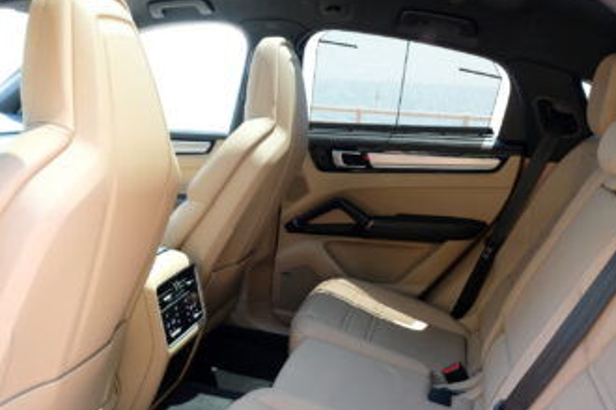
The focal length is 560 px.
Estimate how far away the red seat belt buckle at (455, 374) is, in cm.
147.7
